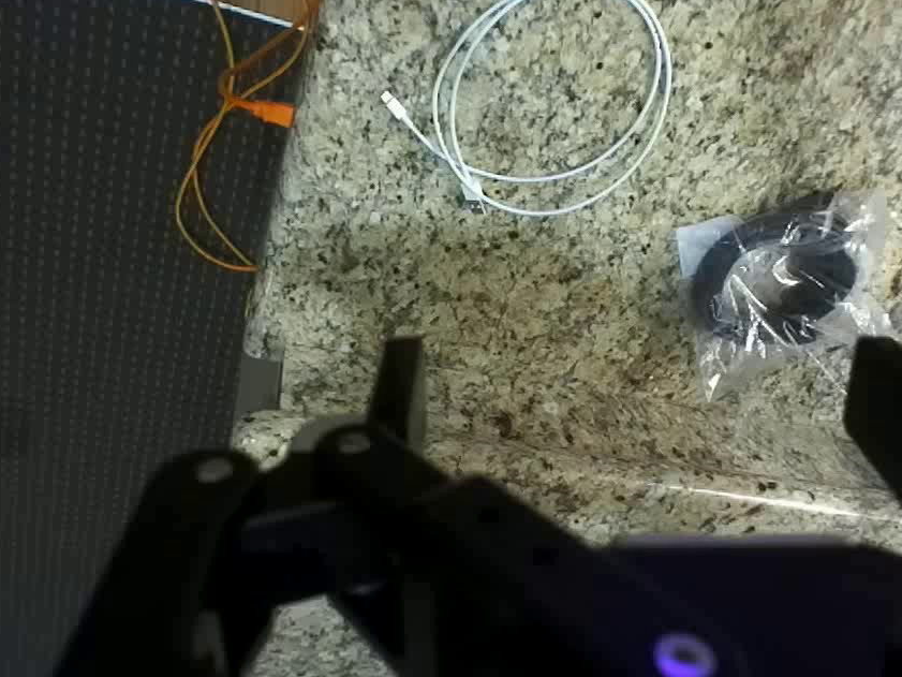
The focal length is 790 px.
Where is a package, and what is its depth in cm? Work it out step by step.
Position in the image: (778, 267)
Edges: (689, 314), (872, 271)
Apparent span = sqrt((872 - 689)^2 + (314 - 271)^2) = 188 px
Real span ≈ 14.4 cm
Depth = focal length * real span / apparent span = 790 * 14.4 / 188 = 60.5 cm
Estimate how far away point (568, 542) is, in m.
0.09
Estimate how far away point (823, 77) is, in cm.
55.4
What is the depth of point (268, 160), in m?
1.39
